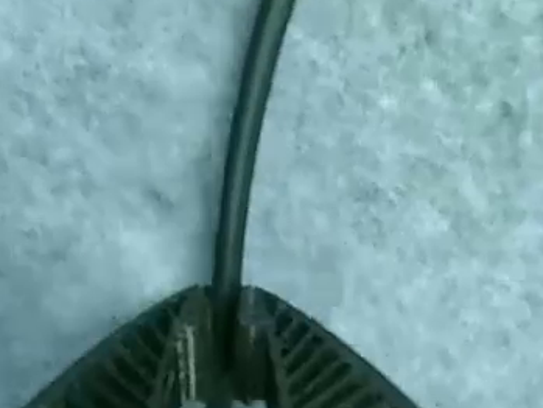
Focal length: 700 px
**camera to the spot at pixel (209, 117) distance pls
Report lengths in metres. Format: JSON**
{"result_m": 0.112}

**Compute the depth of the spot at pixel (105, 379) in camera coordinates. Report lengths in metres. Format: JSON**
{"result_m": 0.099}

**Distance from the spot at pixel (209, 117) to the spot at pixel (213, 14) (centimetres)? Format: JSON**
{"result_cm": 1.6}

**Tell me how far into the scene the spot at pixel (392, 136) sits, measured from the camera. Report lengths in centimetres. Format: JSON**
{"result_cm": 11.4}

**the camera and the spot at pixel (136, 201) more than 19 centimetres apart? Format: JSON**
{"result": false}

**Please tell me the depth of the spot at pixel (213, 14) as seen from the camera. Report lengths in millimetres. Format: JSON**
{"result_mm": 107}

